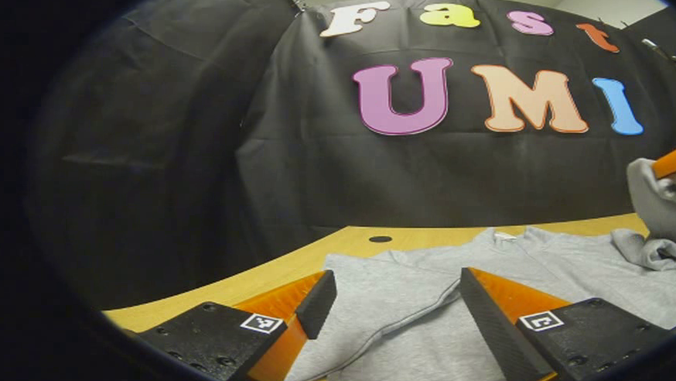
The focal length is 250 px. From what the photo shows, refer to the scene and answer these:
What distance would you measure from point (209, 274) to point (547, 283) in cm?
76.9

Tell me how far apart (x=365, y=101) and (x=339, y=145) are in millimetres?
162

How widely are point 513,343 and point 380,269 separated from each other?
22.9cm

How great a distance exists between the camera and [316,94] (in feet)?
2.383

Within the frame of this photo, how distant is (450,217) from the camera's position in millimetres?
602

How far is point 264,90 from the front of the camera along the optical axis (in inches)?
29.18

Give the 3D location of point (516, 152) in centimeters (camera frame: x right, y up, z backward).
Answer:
(46.7, 11.5, -52.4)

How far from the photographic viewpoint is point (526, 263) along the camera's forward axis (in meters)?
0.237

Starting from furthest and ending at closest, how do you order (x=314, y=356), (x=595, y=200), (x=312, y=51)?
(x=312, y=51) > (x=595, y=200) > (x=314, y=356)

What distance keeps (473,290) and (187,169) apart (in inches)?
25.92

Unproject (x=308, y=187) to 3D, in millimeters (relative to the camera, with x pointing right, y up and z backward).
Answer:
(-90, 9, -735)

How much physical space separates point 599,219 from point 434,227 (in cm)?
52.1

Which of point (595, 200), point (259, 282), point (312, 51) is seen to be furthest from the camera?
point (312, 51)

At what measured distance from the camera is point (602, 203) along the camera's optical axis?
407 millimetres

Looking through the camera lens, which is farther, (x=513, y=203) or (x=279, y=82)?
(x=279, y=82)

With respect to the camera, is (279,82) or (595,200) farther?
(279,82)

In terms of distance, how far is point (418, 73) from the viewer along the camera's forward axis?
0.611 m

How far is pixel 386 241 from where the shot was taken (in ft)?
1.706

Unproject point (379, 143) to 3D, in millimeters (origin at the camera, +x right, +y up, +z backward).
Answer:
(111, 147, -663)

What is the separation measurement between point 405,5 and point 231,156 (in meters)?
0.838

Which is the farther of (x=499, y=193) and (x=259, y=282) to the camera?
(x=499, y=193)

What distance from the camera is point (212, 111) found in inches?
23.74

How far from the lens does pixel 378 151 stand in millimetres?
664
